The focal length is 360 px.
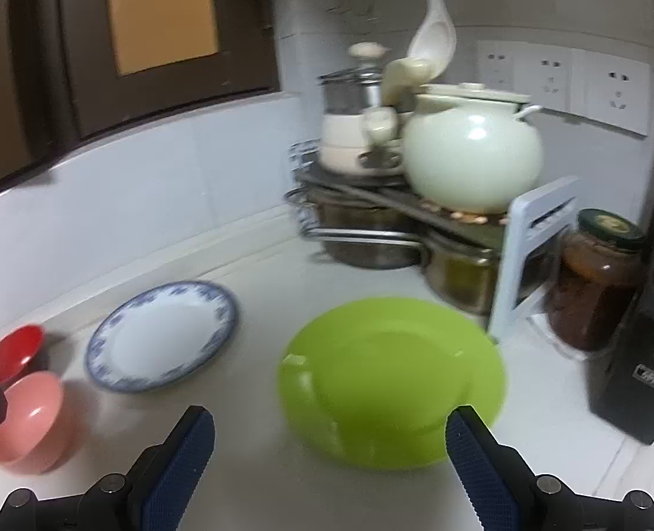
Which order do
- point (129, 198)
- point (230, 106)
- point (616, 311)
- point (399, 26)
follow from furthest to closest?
point (230, 106), point (129, 198), point (399, 26), point (616, 311)

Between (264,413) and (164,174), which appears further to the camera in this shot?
(164,174)

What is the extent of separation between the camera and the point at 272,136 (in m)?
0.547

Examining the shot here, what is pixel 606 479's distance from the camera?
0.194 meters

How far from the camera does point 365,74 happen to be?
0.424 m

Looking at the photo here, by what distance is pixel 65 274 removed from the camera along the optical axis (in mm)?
428

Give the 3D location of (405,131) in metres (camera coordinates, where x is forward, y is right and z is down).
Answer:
(0.346, 0.079, -0.139)

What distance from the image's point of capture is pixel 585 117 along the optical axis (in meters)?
0.328

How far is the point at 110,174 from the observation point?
1.396 ft

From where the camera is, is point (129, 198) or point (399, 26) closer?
point (399, 26)

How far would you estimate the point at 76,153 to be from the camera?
1.303ft

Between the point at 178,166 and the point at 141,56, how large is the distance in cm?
20.4

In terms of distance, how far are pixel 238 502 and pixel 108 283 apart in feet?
1.260

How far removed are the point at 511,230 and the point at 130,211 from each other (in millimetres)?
476

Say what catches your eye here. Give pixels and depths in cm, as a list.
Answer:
- green plate [391, 381]: 32.8 cm

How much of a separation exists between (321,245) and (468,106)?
0.354 m

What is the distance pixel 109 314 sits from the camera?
47.5cm

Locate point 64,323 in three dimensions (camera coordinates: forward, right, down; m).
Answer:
(0.433, -0.397, 0.074)
